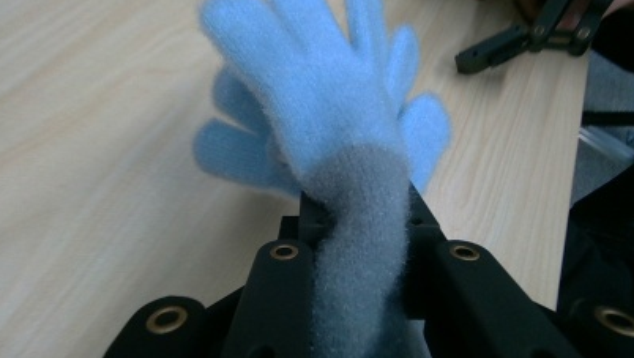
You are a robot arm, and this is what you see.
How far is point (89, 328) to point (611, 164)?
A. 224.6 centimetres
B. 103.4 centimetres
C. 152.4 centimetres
C. 152.4 centimetres
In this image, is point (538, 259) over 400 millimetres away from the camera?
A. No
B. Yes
A. No
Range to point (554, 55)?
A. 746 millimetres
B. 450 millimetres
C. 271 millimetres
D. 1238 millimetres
C. 271 millimetres
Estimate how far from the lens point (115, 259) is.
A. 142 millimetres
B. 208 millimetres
A. 142 millimetres
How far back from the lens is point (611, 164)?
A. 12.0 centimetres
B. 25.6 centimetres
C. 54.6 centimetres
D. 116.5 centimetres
D. 116.5 centimetres
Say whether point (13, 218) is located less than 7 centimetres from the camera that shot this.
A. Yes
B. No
B. No
